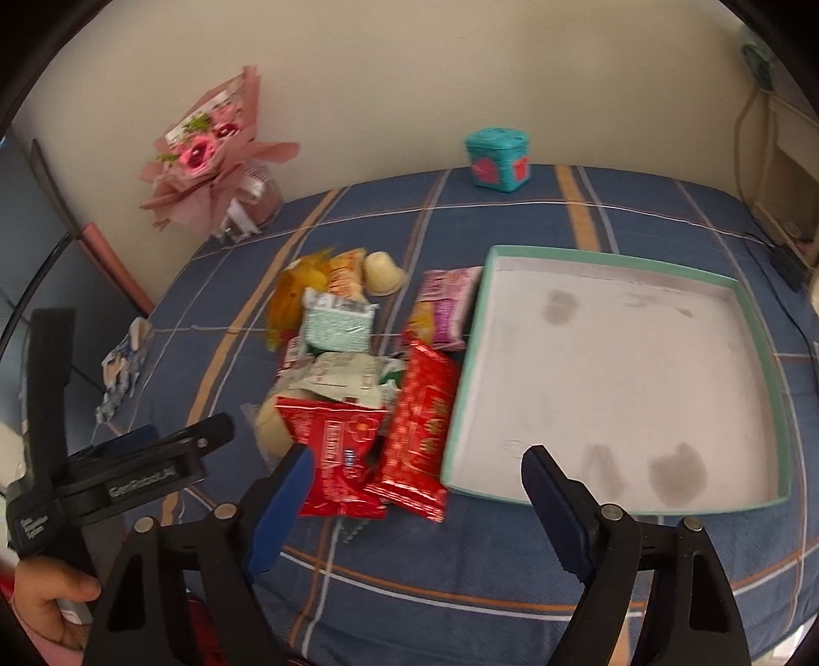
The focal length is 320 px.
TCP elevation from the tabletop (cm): 9.5
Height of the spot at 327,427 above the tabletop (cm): 6.2
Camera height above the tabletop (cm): 21.9
